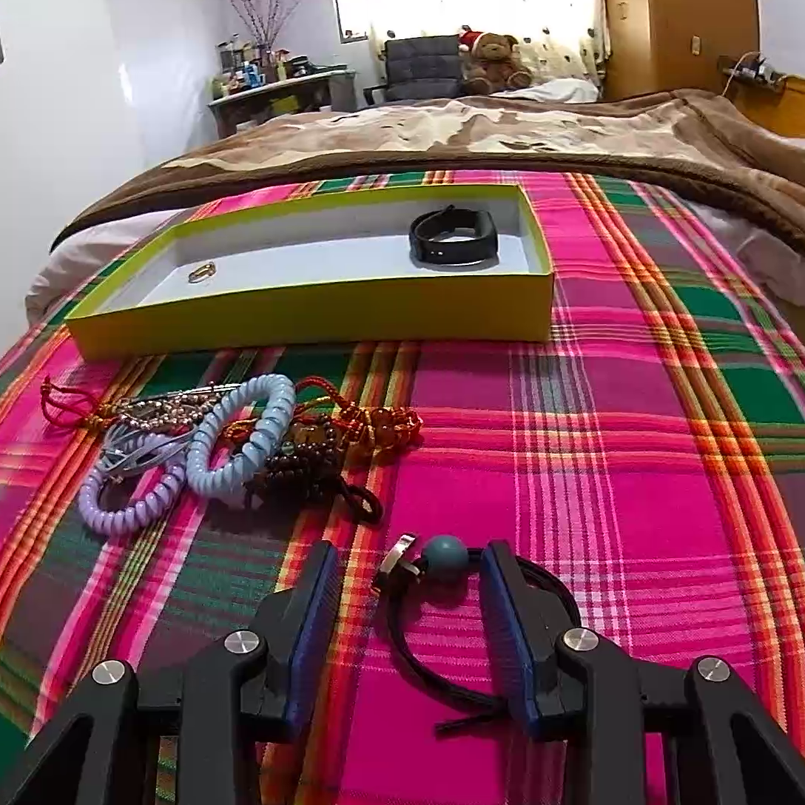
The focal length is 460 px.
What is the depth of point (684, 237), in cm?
26.9
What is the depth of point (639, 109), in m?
1.250
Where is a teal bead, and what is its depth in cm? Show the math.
Pixel: (444, 553)
Opposite edges: (422, 557), (467, 557)
Apparent size = 467 - 422 = 45 px
Physical size: about 1.2 cm
Depth = focal length * physical size / apparent size = 460 * 1.2 / 45 = 12.3 cm
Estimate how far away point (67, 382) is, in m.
0.225
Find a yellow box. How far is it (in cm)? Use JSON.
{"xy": [320, 265], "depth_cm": 27.1}
